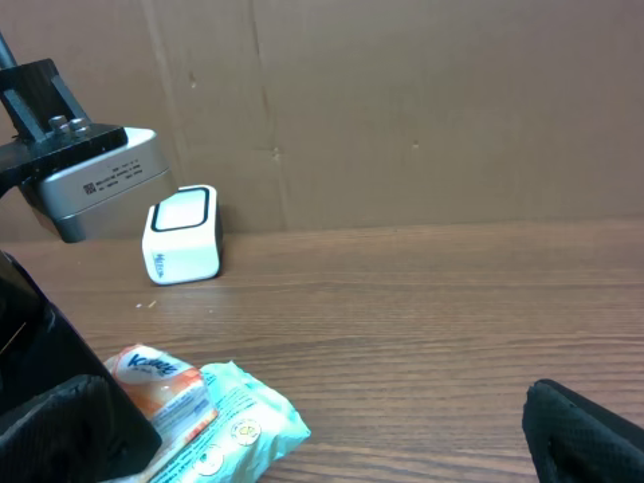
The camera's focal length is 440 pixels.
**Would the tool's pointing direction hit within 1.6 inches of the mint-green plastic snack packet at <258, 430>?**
No.

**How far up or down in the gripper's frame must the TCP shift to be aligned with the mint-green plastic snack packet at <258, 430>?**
3.2 inches down.

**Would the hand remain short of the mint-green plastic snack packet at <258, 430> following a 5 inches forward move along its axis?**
No.

